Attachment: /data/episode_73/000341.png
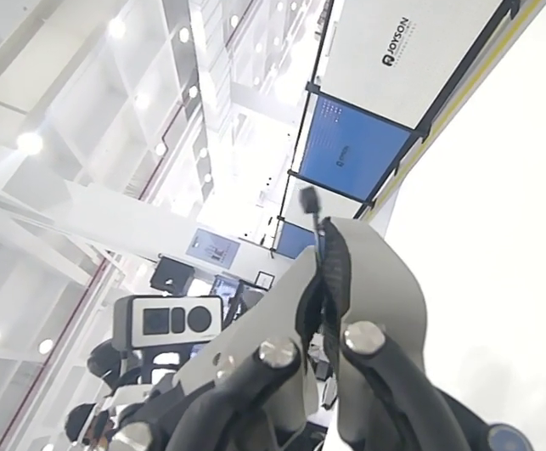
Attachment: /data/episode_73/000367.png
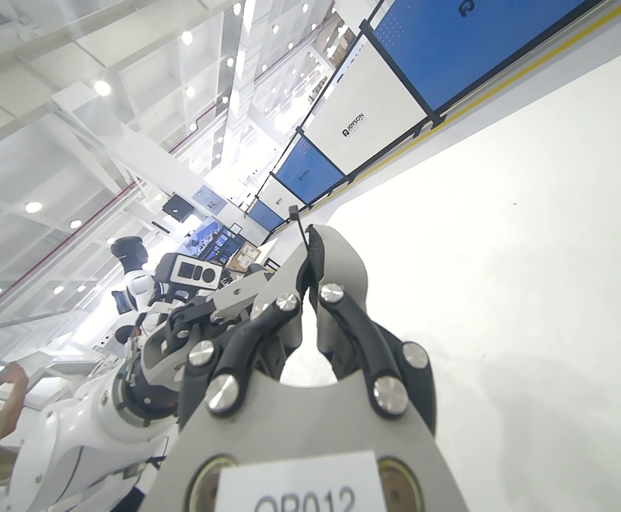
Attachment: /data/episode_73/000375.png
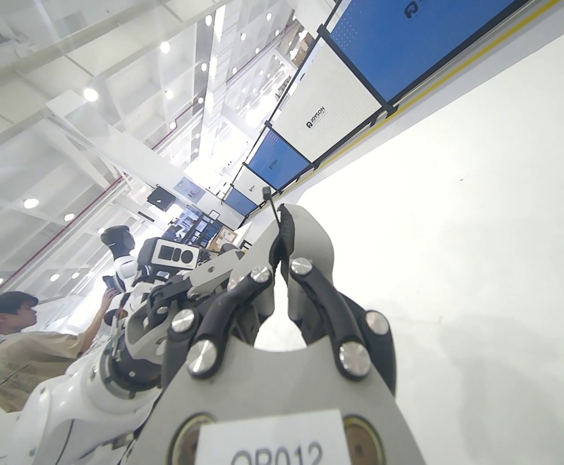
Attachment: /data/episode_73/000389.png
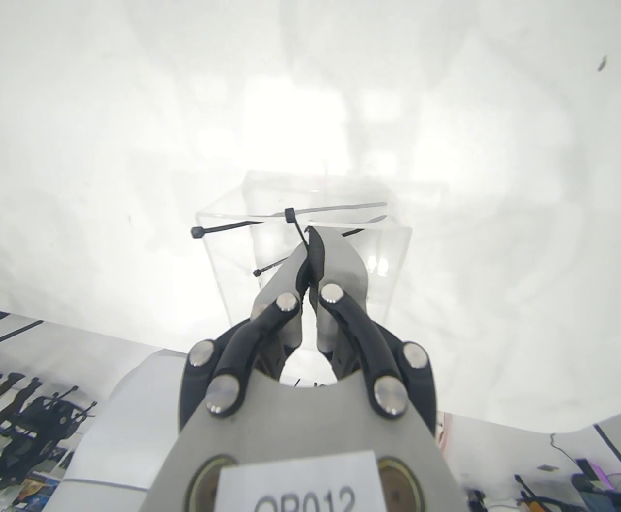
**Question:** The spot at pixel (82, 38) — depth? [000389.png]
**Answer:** 0.3 ft

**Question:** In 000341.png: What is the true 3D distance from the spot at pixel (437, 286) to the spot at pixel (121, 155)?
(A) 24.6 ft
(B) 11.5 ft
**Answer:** A

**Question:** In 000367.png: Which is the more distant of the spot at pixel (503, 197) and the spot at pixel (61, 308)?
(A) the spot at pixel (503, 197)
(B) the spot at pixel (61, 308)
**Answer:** B

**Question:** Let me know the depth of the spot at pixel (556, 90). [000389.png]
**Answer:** 0.3 ft

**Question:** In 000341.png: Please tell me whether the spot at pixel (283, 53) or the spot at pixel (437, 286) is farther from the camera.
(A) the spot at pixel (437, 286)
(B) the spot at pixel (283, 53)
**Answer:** B

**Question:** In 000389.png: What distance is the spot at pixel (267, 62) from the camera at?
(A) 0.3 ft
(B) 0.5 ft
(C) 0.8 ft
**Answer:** A

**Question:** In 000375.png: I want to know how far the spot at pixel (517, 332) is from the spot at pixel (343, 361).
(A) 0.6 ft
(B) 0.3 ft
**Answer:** A

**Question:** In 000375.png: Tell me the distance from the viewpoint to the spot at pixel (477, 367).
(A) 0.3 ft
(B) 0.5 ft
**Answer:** B

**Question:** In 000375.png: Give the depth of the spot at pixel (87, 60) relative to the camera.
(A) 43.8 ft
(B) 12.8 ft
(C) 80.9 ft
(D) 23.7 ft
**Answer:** B

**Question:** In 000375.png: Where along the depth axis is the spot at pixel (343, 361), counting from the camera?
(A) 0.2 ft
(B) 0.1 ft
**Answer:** A

